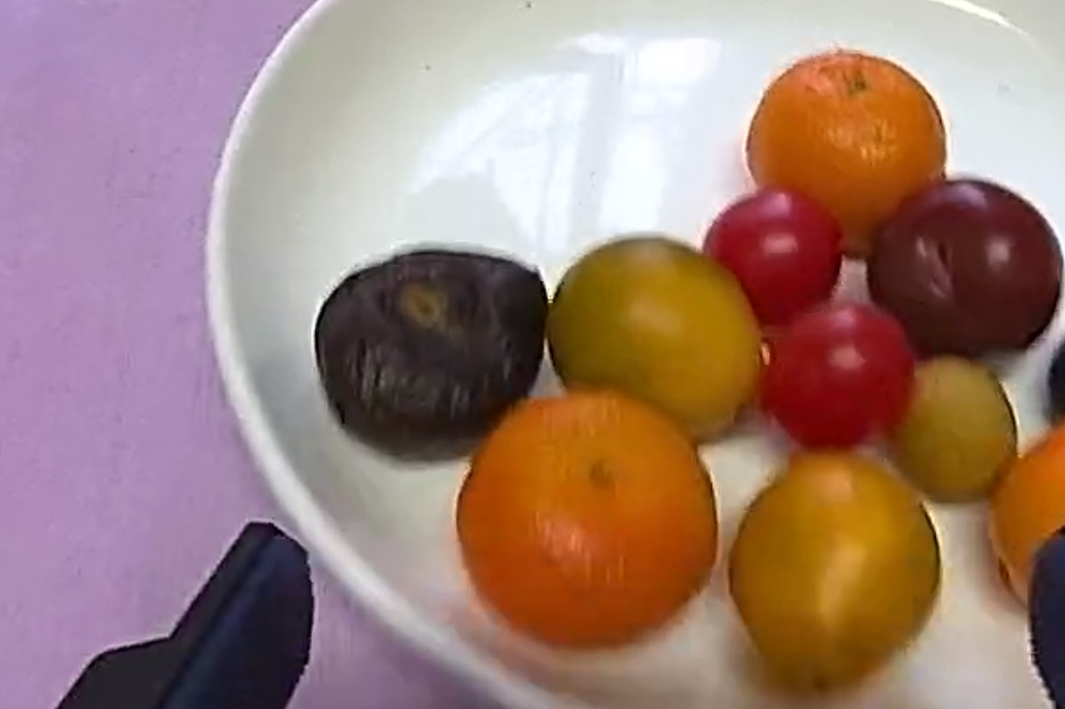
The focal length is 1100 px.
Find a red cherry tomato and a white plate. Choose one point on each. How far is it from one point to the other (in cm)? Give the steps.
Red cherry tomato: at (838, 366), depth: about 19.8 cm
White plate: at (550, 67), depth: about 28.1 cm
Gap in the image plane: about 9.2 cm
Depth gap = 28.1 - 19.8 = 8.3 cm
Straight-line distance = sqrt(gap in the image plane^2 + depth gap^2) = sqrt(9.2^2 + 8.3^2) = 12.4 cm
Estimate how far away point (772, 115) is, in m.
0.24
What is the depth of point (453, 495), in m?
0.20
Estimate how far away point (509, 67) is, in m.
0.28
